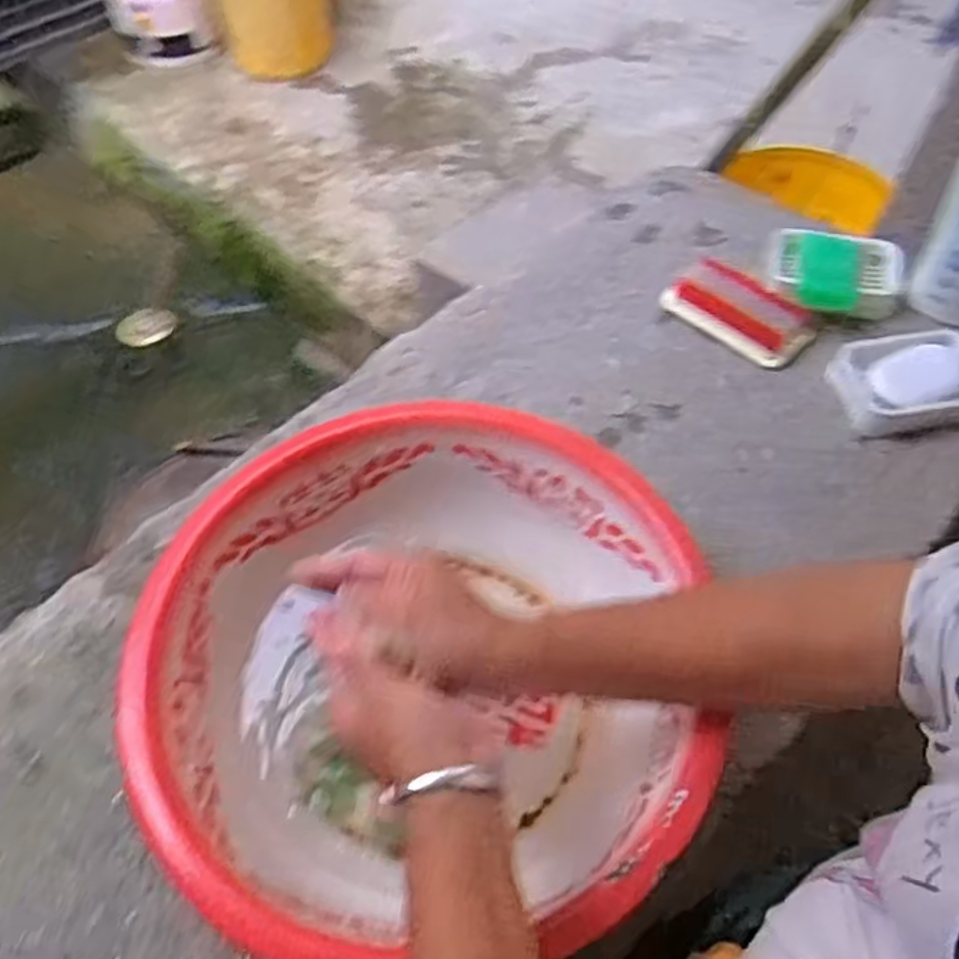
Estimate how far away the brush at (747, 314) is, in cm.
79.4
